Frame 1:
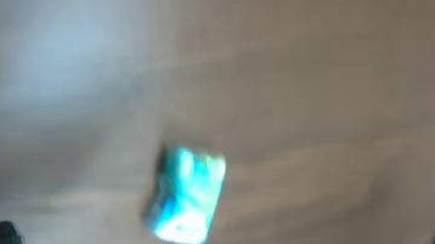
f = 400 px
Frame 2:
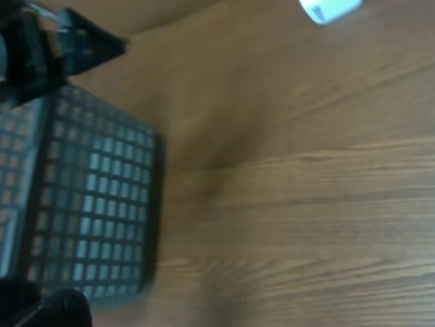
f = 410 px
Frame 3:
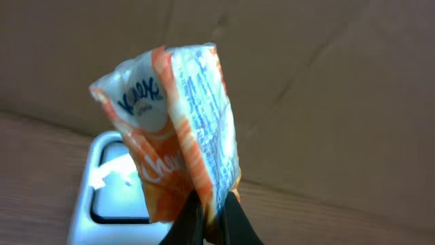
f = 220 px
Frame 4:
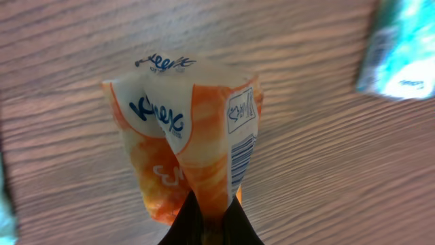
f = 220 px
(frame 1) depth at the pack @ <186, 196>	32.1 centimetres
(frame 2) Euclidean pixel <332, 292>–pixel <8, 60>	46.6 centimetres
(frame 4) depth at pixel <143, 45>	15.7 centimetres
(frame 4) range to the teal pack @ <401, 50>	16.4 centimetres
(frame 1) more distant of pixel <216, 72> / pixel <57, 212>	pixel <216, 72>
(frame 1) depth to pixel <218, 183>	34.0 centimetres
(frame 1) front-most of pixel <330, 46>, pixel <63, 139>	pixel <63, 139>
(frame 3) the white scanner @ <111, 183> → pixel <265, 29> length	21.0 centimetres
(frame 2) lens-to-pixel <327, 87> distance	62.9 centimetres
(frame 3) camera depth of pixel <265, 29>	19.8 centimetres
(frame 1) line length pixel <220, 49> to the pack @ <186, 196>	13.5 centimetres
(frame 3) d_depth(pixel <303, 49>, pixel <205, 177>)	13.3 centimetres
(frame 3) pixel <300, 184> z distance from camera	40.7 centimetres
